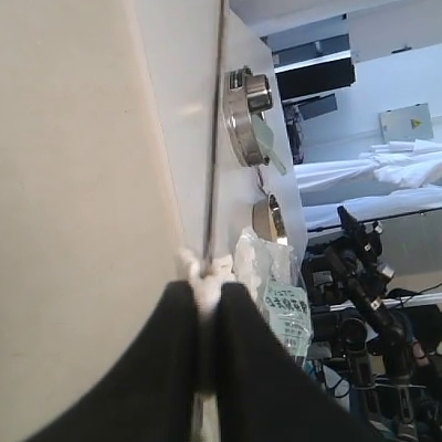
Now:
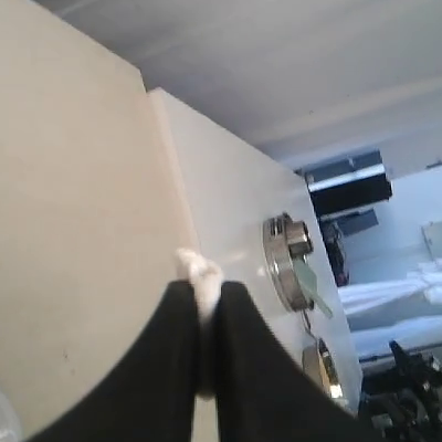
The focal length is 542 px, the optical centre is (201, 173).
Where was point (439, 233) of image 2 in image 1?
[394, 121]
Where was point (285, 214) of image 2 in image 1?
[247, 69]
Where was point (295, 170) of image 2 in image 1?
[261, 37]
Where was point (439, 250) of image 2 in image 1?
[392, 136]
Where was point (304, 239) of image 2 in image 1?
[264, 93]
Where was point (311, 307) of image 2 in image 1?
[265, 162]
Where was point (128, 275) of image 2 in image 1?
[59, 81]
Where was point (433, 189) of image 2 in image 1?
[395, 76]
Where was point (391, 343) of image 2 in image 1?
[339, 208]
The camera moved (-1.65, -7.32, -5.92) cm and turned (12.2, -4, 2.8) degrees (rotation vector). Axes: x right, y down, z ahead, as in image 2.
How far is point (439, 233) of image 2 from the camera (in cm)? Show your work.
In image 1: (394, 121)
Lens distortion: small
Without the rotation = (394, 121) rotated by (-12.2, 4, -2.8) degrees = (438, 226)
Shift in y = 226 - 233 = -7 px, too small to triangulate
Depth by eye ~ 511.6 cm
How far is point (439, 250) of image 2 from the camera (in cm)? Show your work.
In image 1: (392, 136)
Lens distortion: small
Without the rotation = (392, 136) rotated by (-12.2, 4, -2.8) degrees = (438, 242)
Shift in y = 242 - 250 = -8 px, too small to triangulate
Depth by eye ~ 511.1 cm
